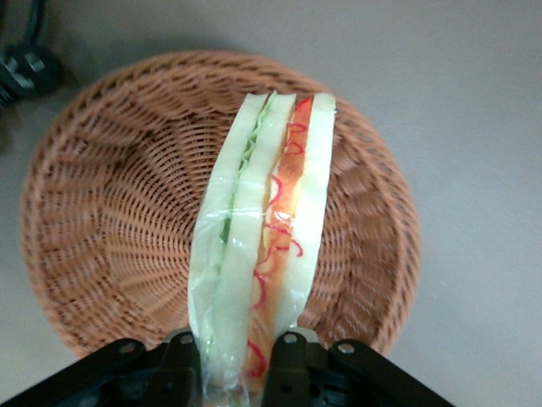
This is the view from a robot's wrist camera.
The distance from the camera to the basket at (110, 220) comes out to 28.2 cm.
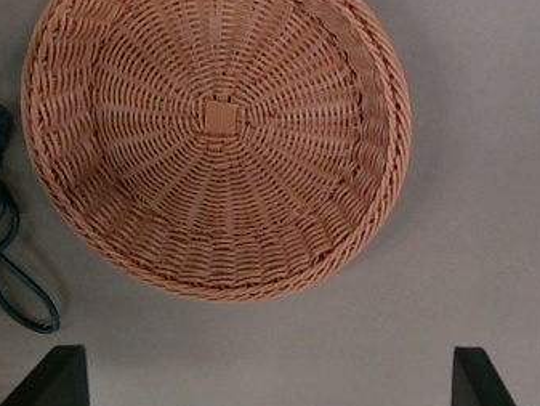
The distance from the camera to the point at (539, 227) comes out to 52.3 cm.
